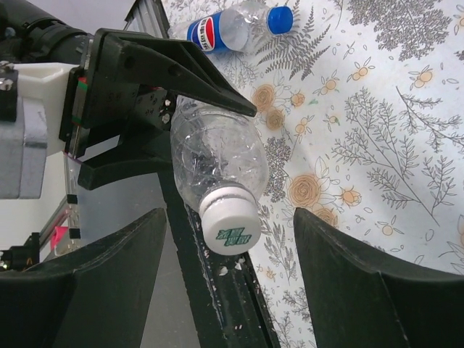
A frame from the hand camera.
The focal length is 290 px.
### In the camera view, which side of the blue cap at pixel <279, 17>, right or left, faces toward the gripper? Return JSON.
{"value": "left"}

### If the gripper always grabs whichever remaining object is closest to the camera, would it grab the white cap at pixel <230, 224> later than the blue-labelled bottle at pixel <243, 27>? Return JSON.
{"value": "no"}

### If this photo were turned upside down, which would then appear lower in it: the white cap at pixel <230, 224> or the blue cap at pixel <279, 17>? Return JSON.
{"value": "the blue cap"}

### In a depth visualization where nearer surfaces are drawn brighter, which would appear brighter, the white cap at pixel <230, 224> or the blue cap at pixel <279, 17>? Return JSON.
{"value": "the white cap"}

